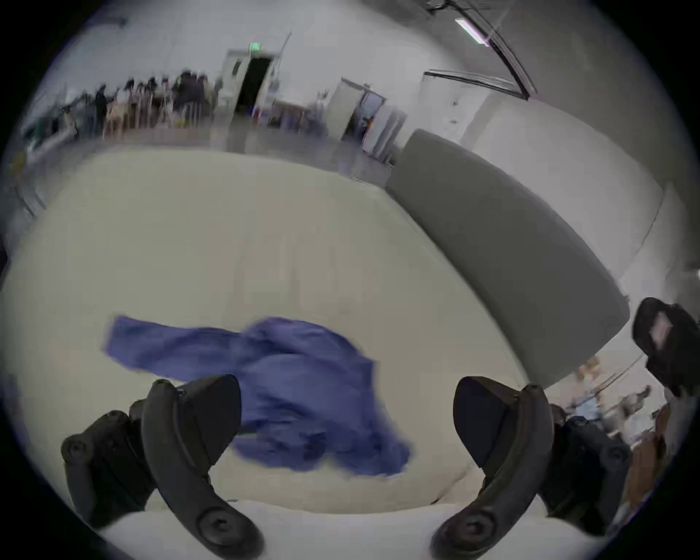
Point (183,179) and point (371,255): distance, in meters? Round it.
0.81 meters.
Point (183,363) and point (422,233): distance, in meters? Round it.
1.13 meters.
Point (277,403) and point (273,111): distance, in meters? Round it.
6.84 meters.
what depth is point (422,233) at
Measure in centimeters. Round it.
108 centimeters.
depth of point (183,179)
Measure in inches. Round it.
23 inches.
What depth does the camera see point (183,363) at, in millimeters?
254 millimeters.
